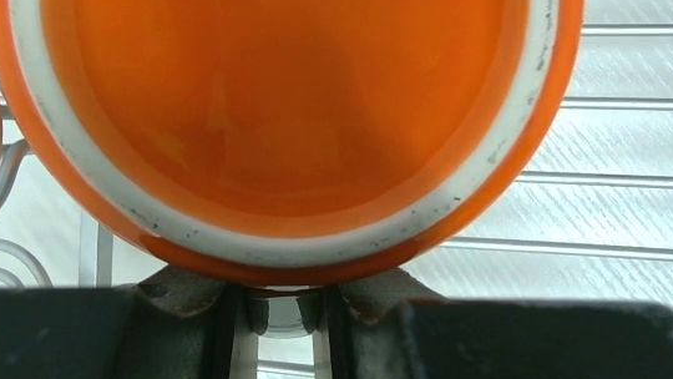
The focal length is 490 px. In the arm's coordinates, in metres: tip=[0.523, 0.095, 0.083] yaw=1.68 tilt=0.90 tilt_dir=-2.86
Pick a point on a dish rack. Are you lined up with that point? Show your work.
Dish rack: at (597, 222)
Spot straight below the gripper: (288, 196)
Error right in the picture ≈ 0.110 m
Error up in the picture ≈ -0.014 m
Picture right, in the arm's axes = (cos(yaw), sin(yaw)) = (cos(1.68), sin(1.68)) = (-0.109, 0.994)
Picture up, in the arm's axes = (-sin(yaw), cos(yaw)) = (-0.994, -0.109)
Move = error right × picture right + error up × picture up = 0.110 × (-0.109, 0.994) + (-0.014) × (-0.994, -0.109) = (0.002, 0.111) m
Goal = tip + move = (0.523, 0.095) + (0.002, 0.111) = (0.525, 0.206) m
Distance to move = √(0.002² + 0.111²) = 0.111 m
Lined up (within 0.02 m)? 0.111 ≥ 0.02, so no
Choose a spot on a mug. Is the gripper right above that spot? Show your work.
Mug: at (284, 47)
Spot straight below the gripper: (288, 196)
Error right in the picture ≈ 0.012 m
Error up in the picture ≈ 0.035 m
Picture right, in the arm's axes = (cos(yaw), sin(yaw)) = (cos(1.68), sin(1.68)) = (-0.109, 0.994)
Picture up, in the arm's axes = (-sin(yaw), cos(yaw)) = (-0.994, -0.109)
Move = error right × picture right + error up × picture up = 0.012 × (-0.109, 0.994) + 0.035 × (-0.994, -0.109) = (-0.036, 0.008) m
Goal = tip + move = (0.523, 0.095) + (-0.036, 0.008) = (0.487, 0.103) m
Distance to move = √((-0.036)² + 0.008²) = 0.037 m
Lined up (within 0.02 m)? 0.037 ≥ 0.02, so no
